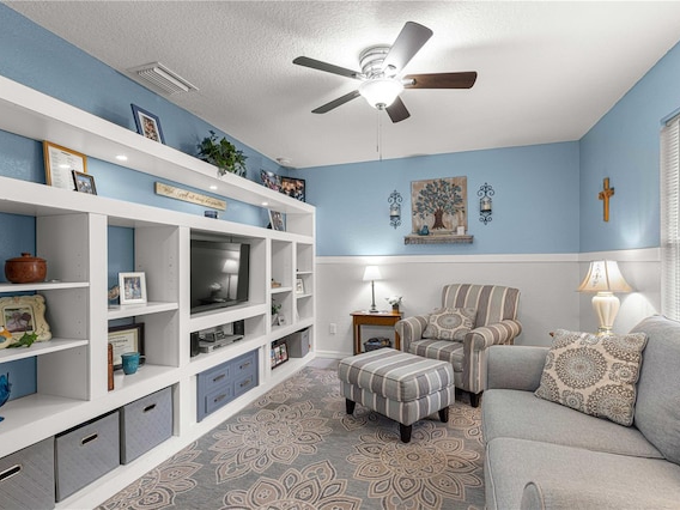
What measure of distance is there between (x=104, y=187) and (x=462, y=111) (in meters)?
2.81

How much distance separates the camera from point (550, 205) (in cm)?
405

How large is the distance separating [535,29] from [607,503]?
2.26 m

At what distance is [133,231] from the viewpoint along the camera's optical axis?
2.64 meters

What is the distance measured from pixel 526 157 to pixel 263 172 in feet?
9.72

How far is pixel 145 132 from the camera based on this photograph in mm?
2554

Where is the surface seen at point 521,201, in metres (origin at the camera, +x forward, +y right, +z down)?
(4.15, 2.03, -0.60)

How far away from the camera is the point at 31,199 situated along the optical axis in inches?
65.1

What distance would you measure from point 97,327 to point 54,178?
887 mm

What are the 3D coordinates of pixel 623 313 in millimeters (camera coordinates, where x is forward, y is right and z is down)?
(2872, 2197, 451)

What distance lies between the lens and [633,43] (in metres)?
2.18

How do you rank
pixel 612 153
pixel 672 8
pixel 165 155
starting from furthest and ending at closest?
pixel 612 153 > pixel 165 155 > pixel 672 8

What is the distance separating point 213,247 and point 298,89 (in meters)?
1.41

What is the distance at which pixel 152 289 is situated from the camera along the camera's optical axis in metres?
2.59

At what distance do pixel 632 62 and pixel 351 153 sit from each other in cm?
265

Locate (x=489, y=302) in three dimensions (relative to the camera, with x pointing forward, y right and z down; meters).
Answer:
(3.78, 1.52, 0.48)

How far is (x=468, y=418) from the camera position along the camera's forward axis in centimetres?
288

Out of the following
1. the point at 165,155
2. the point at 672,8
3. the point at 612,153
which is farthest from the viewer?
the point at 612,153

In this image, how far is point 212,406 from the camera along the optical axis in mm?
2787

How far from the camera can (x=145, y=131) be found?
256 centimetres

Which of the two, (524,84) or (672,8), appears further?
(524,84)

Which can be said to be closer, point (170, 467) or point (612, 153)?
point (170, 467)
